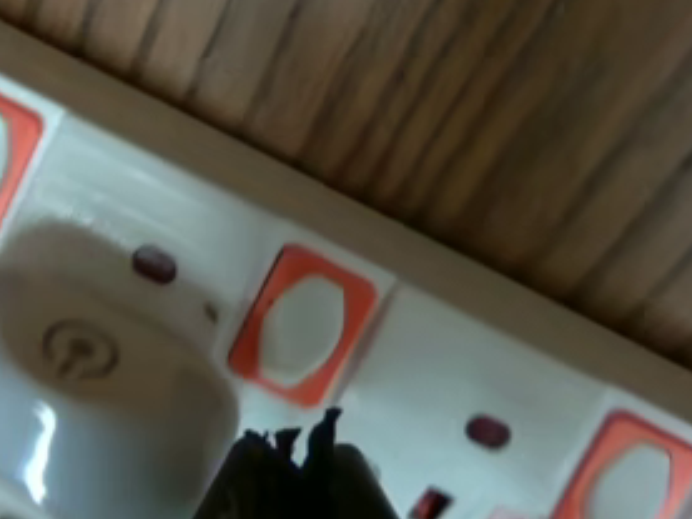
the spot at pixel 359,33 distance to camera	0.121 m
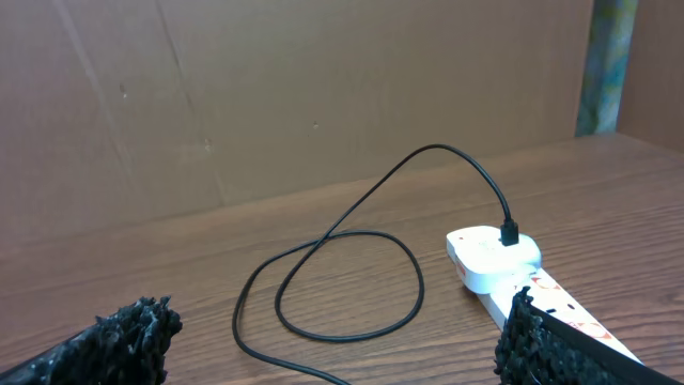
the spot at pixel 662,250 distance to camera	0.351 m
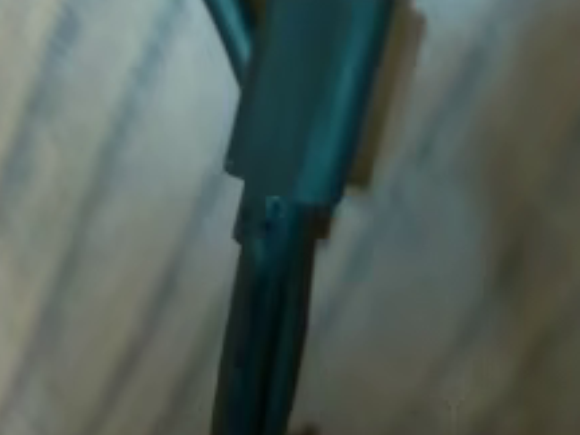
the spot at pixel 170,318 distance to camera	0.099 m
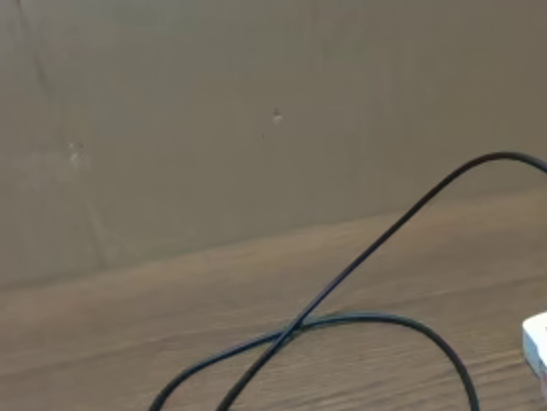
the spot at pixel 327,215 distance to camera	0.639 m
